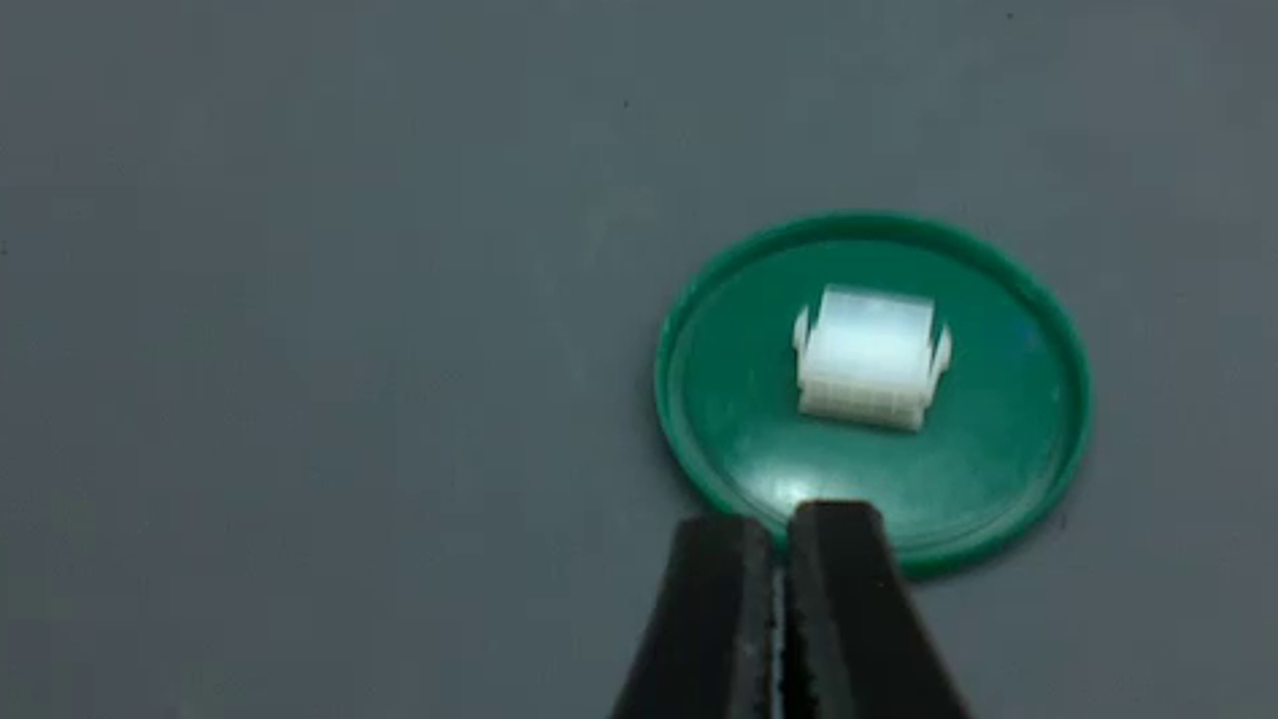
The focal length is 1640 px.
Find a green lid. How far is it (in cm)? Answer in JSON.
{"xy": [1009, 431], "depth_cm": 32.4}
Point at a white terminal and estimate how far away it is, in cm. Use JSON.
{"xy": [868, 358], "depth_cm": 32.2}
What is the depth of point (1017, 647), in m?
0.297
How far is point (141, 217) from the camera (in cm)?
38.4
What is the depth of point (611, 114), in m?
0.401
